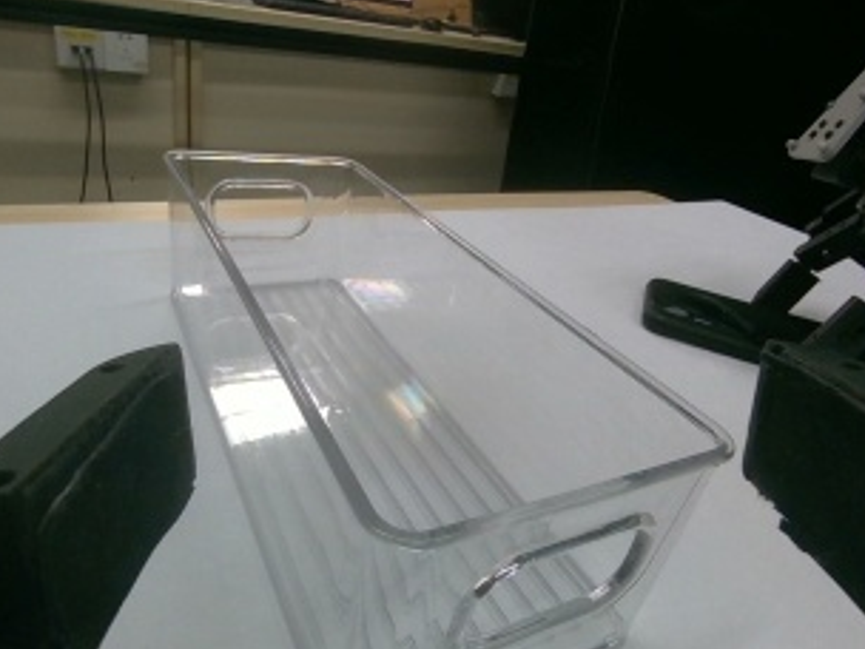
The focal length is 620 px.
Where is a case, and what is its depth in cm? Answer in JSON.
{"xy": [470, 465], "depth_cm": 24.1}
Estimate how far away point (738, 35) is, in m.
1.317
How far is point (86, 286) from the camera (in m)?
0.323
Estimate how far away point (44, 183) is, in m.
1.332
